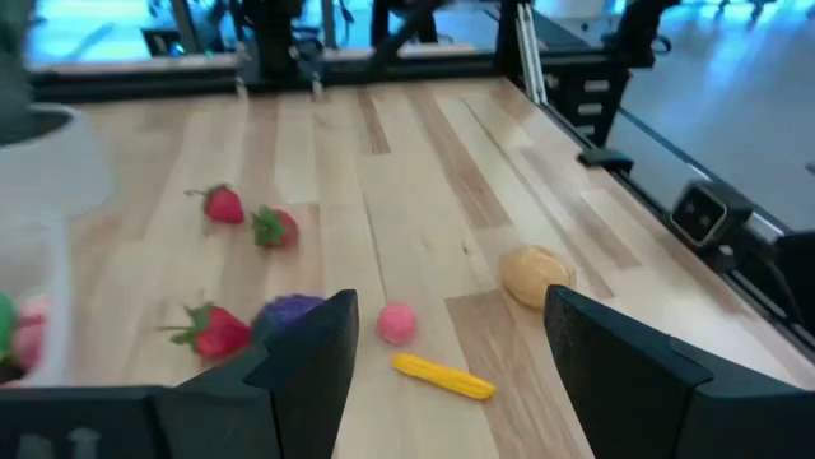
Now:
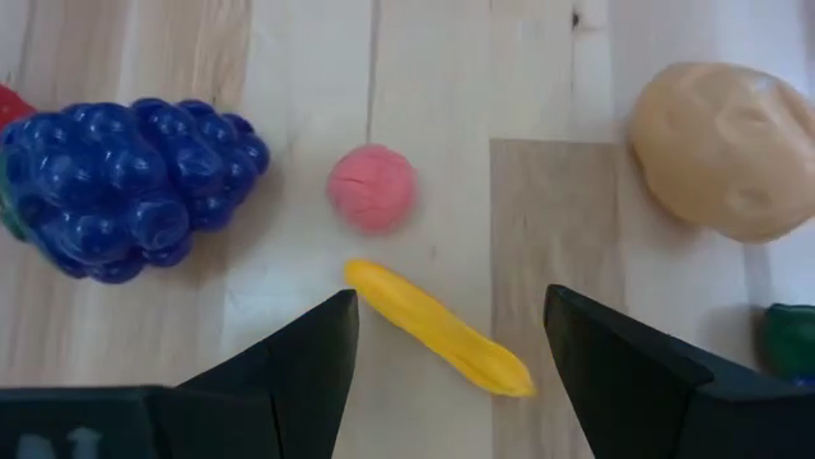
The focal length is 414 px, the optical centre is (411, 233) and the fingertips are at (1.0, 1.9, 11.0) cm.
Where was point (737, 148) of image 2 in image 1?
[536, 269]
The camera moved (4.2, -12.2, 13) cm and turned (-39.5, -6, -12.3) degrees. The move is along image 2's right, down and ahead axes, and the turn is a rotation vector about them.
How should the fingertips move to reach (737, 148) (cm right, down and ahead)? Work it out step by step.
Match in image 1: (536, 269)
Lens distortion: small
With the camera's turn undone = (536, 269) rotated by (39.5, 6, 12.3) degrees = (637, -13)
Shift in y = -13 - 148 = -161 px
Pixels from centre = -13 - 233 = -246 px
Depth = (focal length * move down - pixels from centre * move ahead) / shift = (414 * (-12.2) - (-246) * 13) / (-161) = (-5050.8 - (-3198)) / (-161) = -1852.8 / (-161) = 11.5 cm
Right of the camera = (x - centre x) * depth / focal length = (737 - 411) * 11.5 / 414 = 9.1 cm
Down from the camera = (y - centre y) * depth / focal length = (148 - 233) * 11.5 / 414 = -2.4 cm
Offset = (right, down, depth) - fingertips = (9.1, -2.4, 11.5) - (1.0, 1.9, 11.0) = (8.1, -4.3, 0.5) cm
If I closed now, would that point be between the fingertips? no
